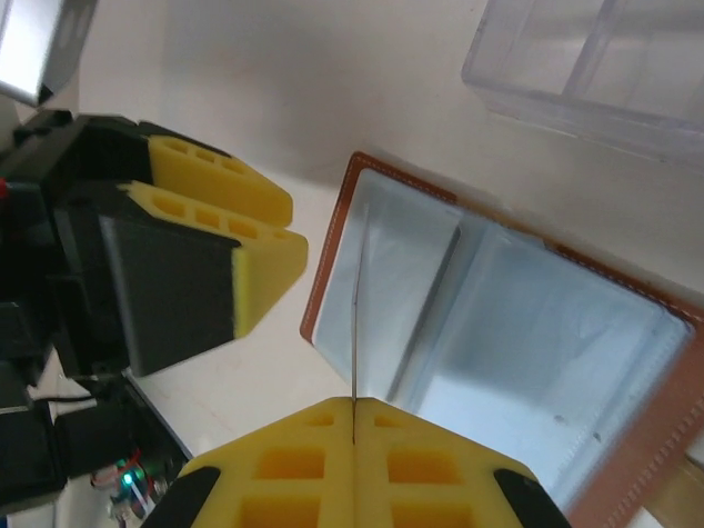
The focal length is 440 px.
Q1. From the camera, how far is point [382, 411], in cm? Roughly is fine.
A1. 8 cm

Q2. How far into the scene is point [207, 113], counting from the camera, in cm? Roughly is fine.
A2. 31 cm

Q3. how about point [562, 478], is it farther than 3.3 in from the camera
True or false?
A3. true

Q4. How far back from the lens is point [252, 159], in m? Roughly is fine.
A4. 0.28 m

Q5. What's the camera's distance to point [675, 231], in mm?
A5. 127 mm

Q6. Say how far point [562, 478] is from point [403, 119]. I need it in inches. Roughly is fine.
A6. 6 in

